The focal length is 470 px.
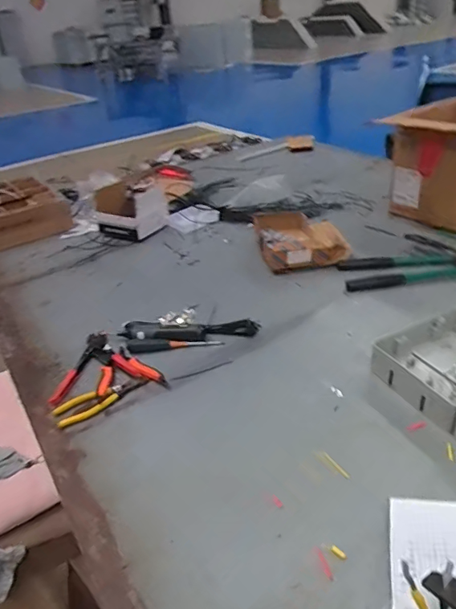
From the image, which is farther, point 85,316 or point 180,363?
point 85,316

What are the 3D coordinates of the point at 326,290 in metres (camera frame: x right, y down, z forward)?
(0.218, -0.031, 1.046)

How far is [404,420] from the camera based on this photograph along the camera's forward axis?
723mm

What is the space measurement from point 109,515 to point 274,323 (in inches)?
19.56

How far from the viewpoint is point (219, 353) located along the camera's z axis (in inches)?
34.59

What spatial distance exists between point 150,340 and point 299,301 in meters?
0.337

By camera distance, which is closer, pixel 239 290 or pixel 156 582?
pixel 156 582

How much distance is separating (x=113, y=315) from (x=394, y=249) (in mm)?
842

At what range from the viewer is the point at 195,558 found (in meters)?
0.570

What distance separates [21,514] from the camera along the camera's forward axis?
2.567 feet

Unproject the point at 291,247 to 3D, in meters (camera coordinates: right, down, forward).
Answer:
(0.145, -0.129, 1.074)

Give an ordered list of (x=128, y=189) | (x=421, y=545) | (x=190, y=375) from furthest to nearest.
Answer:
(x=128, y=189) → (x=190, y=375) → (x=421, y=545)

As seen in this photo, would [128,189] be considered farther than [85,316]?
Yes

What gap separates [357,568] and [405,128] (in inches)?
41.68

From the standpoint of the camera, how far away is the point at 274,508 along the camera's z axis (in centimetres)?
61.6

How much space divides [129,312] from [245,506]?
0.627 m

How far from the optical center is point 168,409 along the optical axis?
0.766m

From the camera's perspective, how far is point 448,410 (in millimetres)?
696

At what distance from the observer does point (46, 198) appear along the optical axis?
1427 mm

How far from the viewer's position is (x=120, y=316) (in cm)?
113.4

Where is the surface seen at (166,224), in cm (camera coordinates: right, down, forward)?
(-17.6, -22.9, 135.5)

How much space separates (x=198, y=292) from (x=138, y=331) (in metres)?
0.299

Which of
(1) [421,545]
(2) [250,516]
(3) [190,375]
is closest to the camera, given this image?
(1) [421,545]
